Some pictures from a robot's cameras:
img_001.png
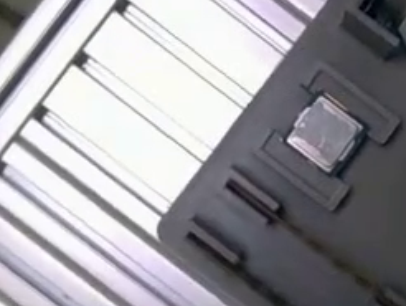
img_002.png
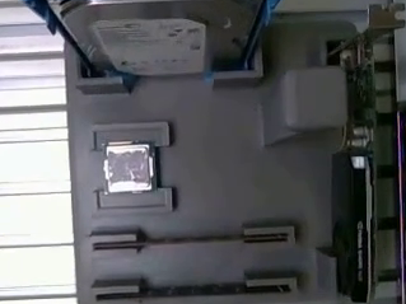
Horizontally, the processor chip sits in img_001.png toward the right.
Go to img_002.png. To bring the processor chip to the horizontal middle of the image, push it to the right.
